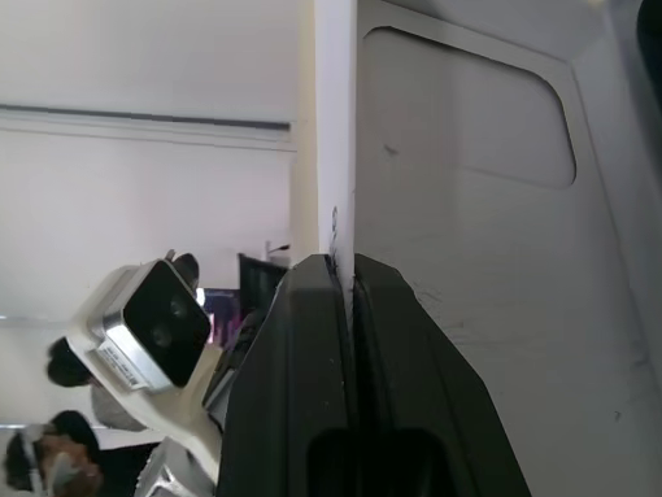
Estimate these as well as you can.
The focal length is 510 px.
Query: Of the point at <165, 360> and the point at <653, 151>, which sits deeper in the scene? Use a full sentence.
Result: Measured from the camera, the farther of the point at <165, 360> and the point at <653, 151> is the point at <165, 360>.
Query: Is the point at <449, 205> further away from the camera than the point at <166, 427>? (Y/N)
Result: N
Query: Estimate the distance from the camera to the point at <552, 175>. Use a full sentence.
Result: As far as I can tell, the point at <552, 175> is 16.4 cm from the camera.
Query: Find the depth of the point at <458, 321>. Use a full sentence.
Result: The point at <458, 321> lies at roughly 12.7 cm from the camera.
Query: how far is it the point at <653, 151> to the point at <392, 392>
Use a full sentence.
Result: The point at <653, 151> and the point at <392, 392> are 15.0 cm apart.
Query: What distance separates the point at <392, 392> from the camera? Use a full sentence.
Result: The estimated depth of the point at <392, 392> from the camera is 6.3 cm.
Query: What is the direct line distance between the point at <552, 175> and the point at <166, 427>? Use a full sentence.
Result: The 3D distance between the point at <552, 175> and the point at <166, 427> comes to 16.7 cm.
